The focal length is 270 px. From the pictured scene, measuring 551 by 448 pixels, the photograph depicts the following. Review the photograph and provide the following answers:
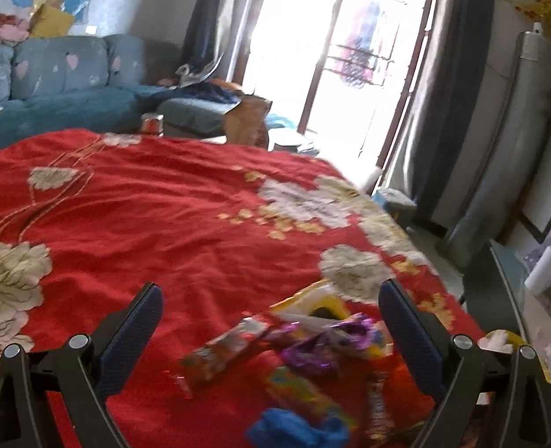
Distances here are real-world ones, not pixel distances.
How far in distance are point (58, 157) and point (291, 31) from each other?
243.6 cm

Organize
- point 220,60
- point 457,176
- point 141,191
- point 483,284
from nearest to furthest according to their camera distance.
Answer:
1. point 141,191
2. point 483,284
3. point 457,176
4. point 220,60

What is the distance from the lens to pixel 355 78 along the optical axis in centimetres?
205.2

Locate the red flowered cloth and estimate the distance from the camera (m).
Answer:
(162, 219), 0.315 m

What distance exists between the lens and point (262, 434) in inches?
4.88

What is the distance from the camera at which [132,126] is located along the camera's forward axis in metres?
1.61

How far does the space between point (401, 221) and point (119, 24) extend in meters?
3.16

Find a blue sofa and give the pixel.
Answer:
(48, 87)

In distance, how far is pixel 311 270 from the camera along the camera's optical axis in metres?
0.32

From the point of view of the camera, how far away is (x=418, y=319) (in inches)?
3.15

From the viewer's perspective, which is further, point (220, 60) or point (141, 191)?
point (220, 60)

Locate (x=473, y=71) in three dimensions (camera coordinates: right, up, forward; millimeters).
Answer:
(1411, 1045, 1300)

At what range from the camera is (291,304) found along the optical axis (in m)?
0.24

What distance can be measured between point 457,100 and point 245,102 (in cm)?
153.8

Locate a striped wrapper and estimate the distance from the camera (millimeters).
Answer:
[224, 355], 179 millimeters

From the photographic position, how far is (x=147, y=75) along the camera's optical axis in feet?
7.14

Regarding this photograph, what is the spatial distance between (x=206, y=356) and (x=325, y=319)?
4.40 inches

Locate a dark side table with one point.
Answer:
[532, 311]

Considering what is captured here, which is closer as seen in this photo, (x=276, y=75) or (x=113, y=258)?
(x=113, y=258)

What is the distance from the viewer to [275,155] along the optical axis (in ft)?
2.16

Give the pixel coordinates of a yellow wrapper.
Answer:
(312, 307)

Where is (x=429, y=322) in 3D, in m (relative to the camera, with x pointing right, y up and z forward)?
(0.053, -0.034, 0.078)
